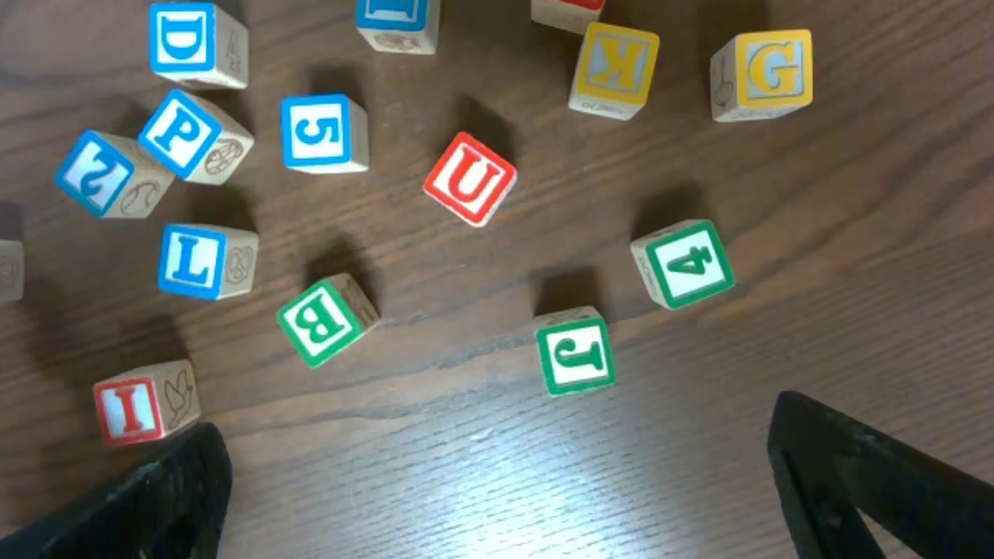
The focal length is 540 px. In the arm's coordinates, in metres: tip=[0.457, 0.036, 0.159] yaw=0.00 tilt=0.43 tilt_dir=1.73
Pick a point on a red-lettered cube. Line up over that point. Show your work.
Red-lettered cube: at (470, 182)
Where the gripper would land: (506, 329)
Gap right in the image ≈ -0.015 m
Gap up in the image ≈ 0.067 m
Image right, in the arm's axes = (cos(yaw), sin(yaw)) = (cos(0.00), sin(0.00)) = (1.000, 0.000)
Image up, in the arm's axes = (-sin(yaw), cos(yaw)) = (0.000, 1.000)
Move = gap right × image right + gap up × image up = -0.015 × (1.000, 0.000) + 0.067 × (0.000, 1.000) = (-0.015, 0.067) m
New position = tip + move = (0.457, 0.036) + (-0.015, 0.067) = (0.442, 0.103) m
Distance to move = √((-0.015)² + 0.067²) = 0.069 m
Lined up before the move (within 0.02 m)? 0.069 ≥ 0.02, so no
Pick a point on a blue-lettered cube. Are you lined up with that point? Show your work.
Blue-lettered cube: at (210, 253)
Where the gripper would land: (506, 329)
Gap right in the image ≈ -0.131 m
Gap up in the image ≈ 0.036 m
Image right, in the arm's axes = (cos(yaw), sin(yaw)) = (cos(0.00), sin(0.00)) = (1.000, 0.000)
Image up, in the arm's axes = (-sin(yaw), cos(yaw)) = (0.000, 1.000)
Move = gap right × image right + gap up × image up = -0.131 × (1.000, 0.000) + 0.036 × (0.000, 1.000) = (-0.131, 0.036) m
New position = tip + move = (0.457, 0.036) + (-0.131, 0.036) = (0.326, 0.072) m
Distance to move = √((-0.131)² + 0.036²) = 0.136 m
Lined up (within 0.02 m)? 0.136 ≥ 0.02, so no
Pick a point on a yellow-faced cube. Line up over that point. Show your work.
Yellow-faced cube: at (762, 65)
Where the gripper would land: (506, 329)
Gap right in the image ≈ 0.104 m
Gap up in the image ≈ 0.114 m
Image right, in the arm's axes = (cos(yaw), sin(yaw)) = (cos(0.00), sin(0.00)) = (1.000, 0.000)
Image up, in the arm's axes = (-sin(yaw), cos(yaw)) = (0.000, 1.000)
Move = gap right × image right + gap up × image up = 0.104 × (1.000, 0.000) + 0.114 × (0.000, 1.000) = (0.104, 0.114) m
New position = tip + move = (0.457, 0.036) + (0.104, 0.114) = (0.561, 0.150) m
Distance to move = √(0.104² + 0.114²) = 0.154 m
Lined up before the move (within 0.02 m)? 0.154 ≥ 0.02, so no
